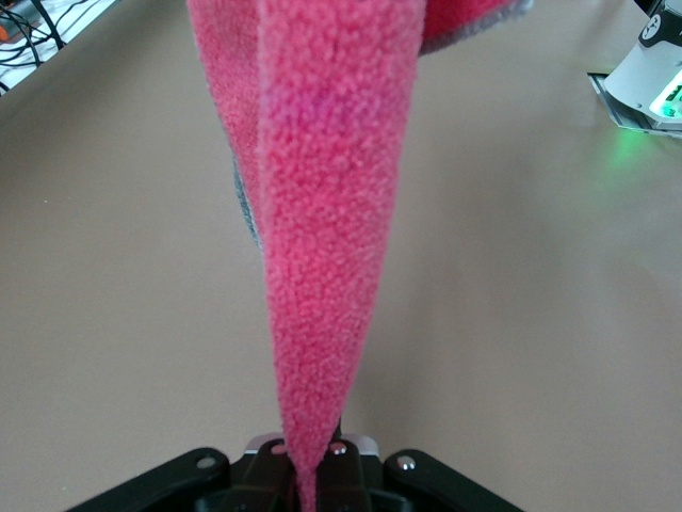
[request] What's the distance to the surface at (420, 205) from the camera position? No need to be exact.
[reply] around 50cm
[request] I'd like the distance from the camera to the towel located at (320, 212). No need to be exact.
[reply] around 9cm
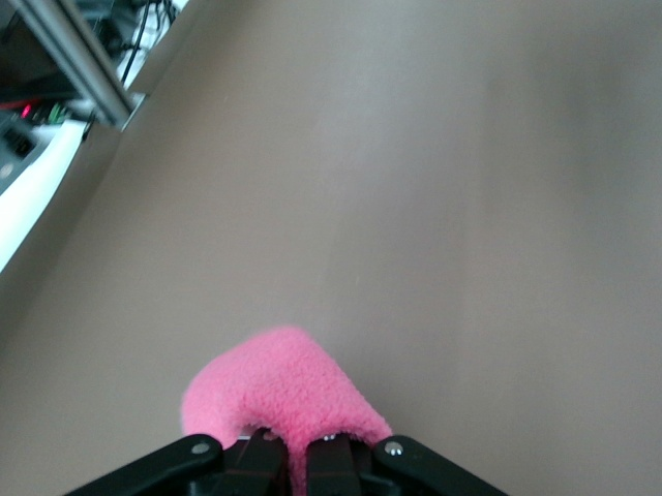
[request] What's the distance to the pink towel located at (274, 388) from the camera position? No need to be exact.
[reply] around 16cm
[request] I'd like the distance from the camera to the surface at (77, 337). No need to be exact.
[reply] around 42cm
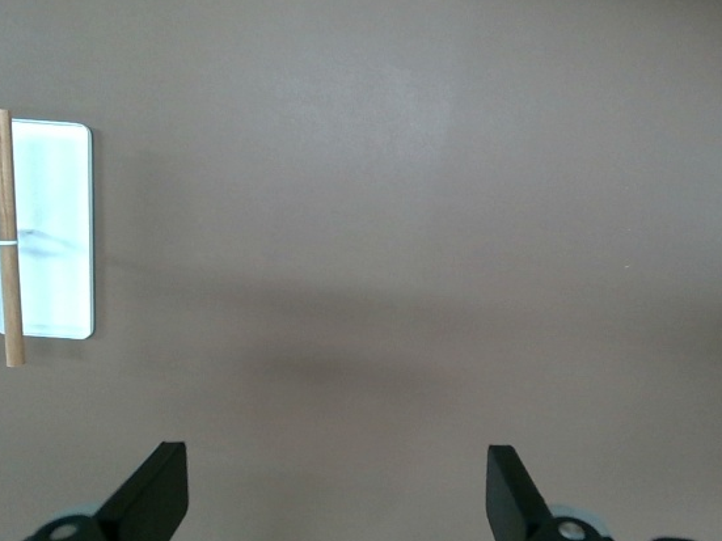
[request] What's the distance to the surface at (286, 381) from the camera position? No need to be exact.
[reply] around 59cm
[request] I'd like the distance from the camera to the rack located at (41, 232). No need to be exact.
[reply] around 56cm
